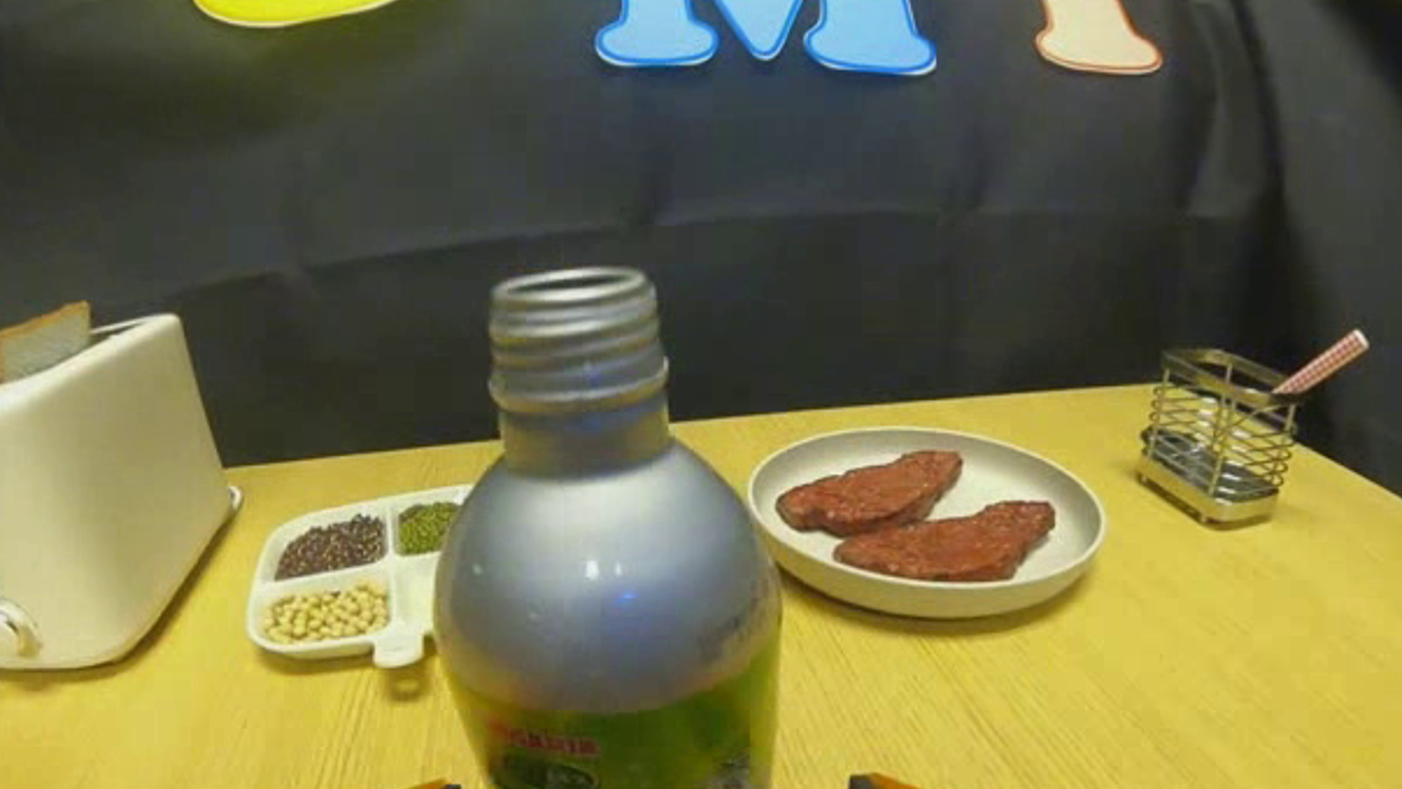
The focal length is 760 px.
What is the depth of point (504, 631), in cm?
10.8
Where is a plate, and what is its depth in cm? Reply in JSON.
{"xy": [914, 596], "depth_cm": 31.8}
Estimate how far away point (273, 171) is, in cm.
52.8
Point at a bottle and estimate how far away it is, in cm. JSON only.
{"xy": [613, 652], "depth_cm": 10.6}
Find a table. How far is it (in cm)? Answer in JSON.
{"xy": [1242, 722], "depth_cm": 23.8}
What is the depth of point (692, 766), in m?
0.120
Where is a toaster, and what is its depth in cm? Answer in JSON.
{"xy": [61, 485], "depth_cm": 26.3}
